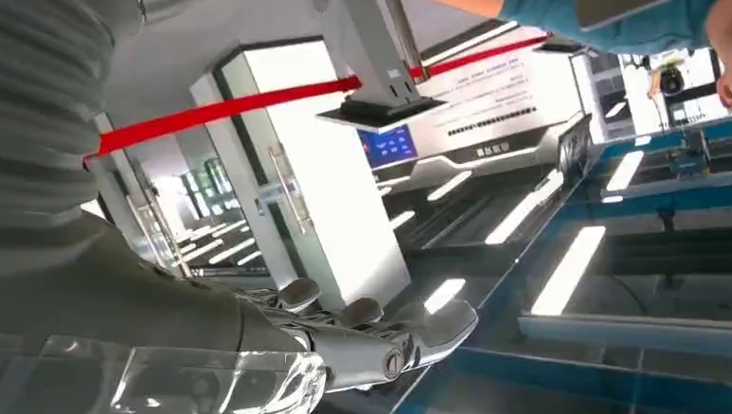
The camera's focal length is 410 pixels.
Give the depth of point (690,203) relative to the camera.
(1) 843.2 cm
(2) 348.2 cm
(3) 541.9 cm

2

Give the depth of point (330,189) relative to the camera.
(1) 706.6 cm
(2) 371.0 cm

2

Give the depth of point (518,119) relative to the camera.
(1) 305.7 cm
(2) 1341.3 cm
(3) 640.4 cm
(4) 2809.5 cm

3

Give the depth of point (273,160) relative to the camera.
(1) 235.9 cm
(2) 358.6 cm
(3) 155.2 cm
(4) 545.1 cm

2

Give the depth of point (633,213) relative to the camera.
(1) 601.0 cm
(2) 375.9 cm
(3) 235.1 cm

2

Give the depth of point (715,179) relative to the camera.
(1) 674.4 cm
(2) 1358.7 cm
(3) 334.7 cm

3

